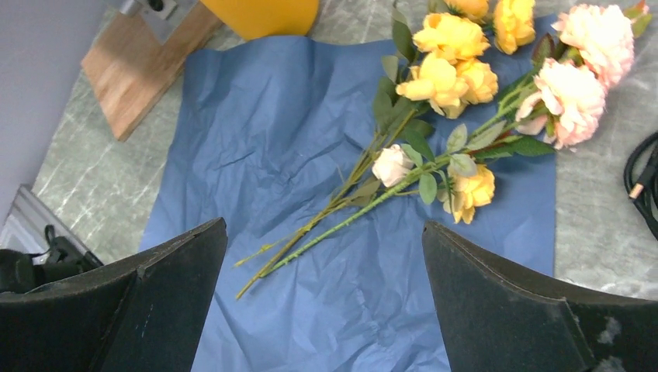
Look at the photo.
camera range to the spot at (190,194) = 19 inches.
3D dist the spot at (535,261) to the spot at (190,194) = 17 inches.
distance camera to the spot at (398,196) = 15 inches.
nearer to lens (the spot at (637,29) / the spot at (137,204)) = The spot at (637,29).
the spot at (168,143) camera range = 21 inches.
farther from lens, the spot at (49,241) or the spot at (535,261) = The spot at (49,241).
